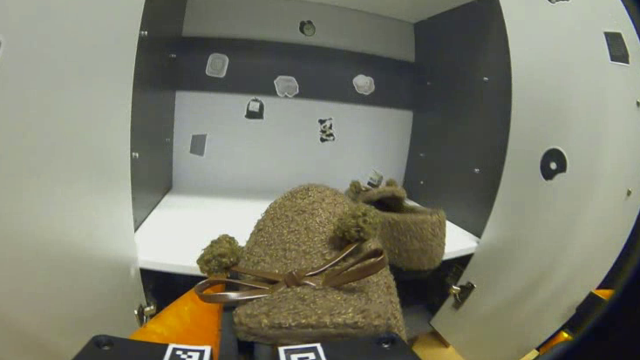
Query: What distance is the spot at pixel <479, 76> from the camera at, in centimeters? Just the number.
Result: 41.2
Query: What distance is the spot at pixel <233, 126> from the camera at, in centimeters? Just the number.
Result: 45.4
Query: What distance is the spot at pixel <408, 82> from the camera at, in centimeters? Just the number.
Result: 52.8
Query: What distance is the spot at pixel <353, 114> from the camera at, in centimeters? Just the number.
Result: 51.7
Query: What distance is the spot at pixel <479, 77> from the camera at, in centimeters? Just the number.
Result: 41.2
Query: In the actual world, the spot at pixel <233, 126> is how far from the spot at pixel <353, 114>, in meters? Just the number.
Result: 0.227
